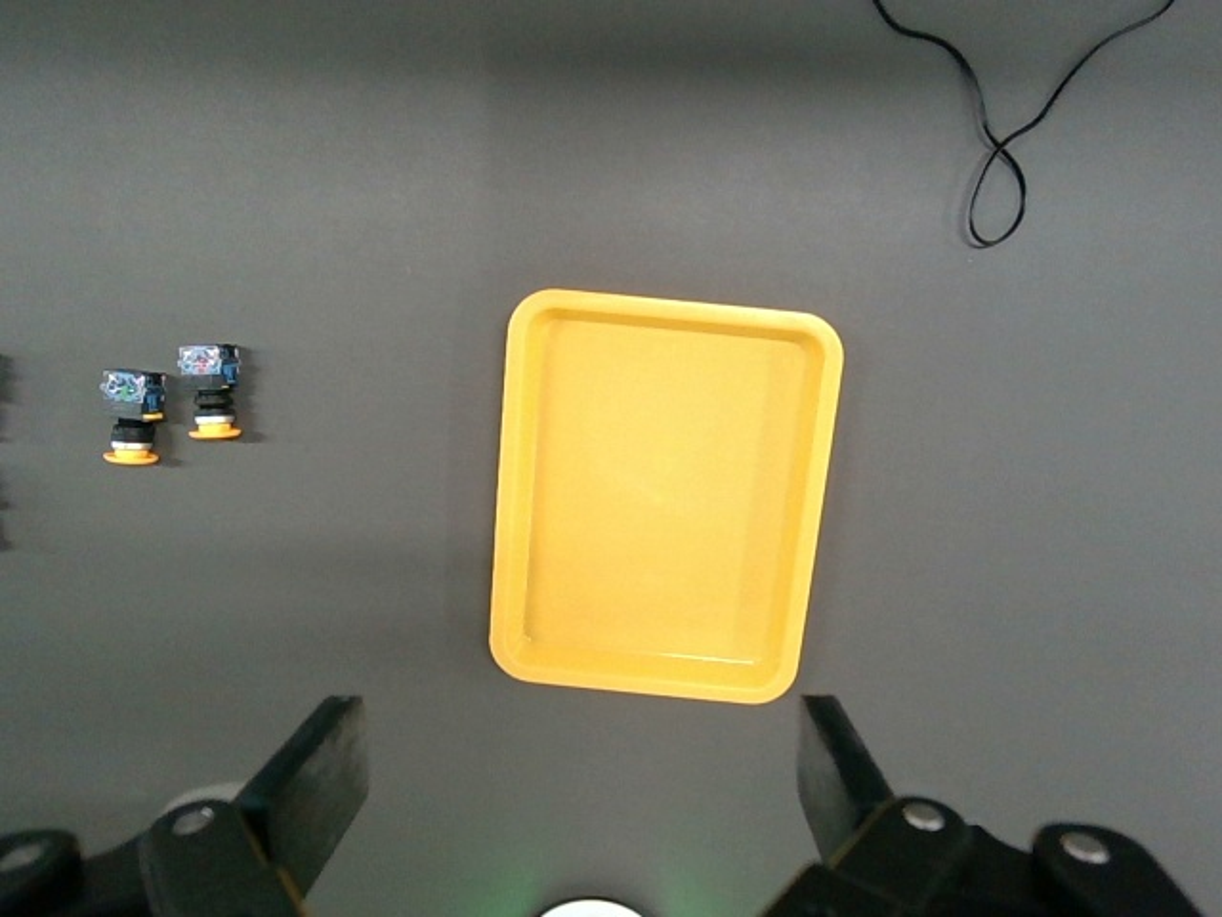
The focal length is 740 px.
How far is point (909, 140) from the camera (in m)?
0.572
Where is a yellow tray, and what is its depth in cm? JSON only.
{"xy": [669, 425], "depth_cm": 62.0}
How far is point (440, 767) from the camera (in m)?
0.693
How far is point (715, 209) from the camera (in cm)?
58.8
